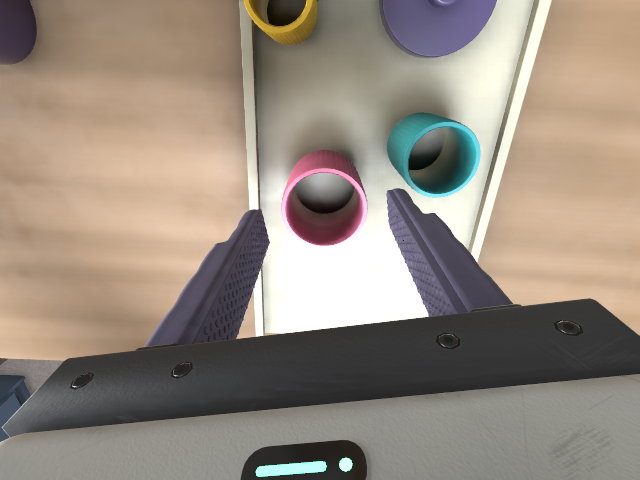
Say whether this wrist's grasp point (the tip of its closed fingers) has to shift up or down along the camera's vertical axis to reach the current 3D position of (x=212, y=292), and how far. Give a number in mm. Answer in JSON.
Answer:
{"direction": "down", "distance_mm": 34}

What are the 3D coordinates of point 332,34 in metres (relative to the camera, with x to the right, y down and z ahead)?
(0.009, -0.141, 0.228)

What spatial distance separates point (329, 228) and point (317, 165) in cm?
5.8

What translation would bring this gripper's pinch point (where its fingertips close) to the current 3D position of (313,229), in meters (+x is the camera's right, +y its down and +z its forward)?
(-0.009, 0.006, 0.042)

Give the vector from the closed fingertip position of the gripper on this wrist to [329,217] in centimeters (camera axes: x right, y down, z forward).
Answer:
(0.4, -0.4, 6.6)

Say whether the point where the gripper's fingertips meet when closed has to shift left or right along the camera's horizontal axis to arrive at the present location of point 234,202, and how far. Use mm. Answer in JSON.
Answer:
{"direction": "left", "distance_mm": 78}

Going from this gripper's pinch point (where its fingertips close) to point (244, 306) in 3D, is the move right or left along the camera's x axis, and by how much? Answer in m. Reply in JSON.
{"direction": "left", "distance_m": 0.038}

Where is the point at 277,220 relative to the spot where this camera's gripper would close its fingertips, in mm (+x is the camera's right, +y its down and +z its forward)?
(-41, -3, 80)

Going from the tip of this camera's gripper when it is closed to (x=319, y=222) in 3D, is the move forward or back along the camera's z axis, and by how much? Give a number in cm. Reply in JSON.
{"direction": "forward", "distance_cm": 5.7}

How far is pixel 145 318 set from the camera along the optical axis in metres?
0.347

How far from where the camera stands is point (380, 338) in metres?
0.073

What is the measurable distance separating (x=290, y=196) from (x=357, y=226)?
56 mm

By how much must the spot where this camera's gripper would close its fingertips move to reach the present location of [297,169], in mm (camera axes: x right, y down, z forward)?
(-19, -35, 22)

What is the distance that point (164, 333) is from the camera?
0.105m

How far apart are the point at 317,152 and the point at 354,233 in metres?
0.072

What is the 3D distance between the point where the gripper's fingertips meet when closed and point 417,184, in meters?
0.065

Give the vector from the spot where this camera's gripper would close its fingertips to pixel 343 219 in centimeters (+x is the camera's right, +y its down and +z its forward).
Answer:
(1.5, -0.2, 5.0)

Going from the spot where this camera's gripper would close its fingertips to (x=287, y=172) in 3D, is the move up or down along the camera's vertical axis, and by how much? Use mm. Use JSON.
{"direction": "up", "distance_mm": 41}

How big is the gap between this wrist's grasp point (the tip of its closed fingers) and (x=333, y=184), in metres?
0.073

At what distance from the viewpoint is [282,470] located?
0.163 ft
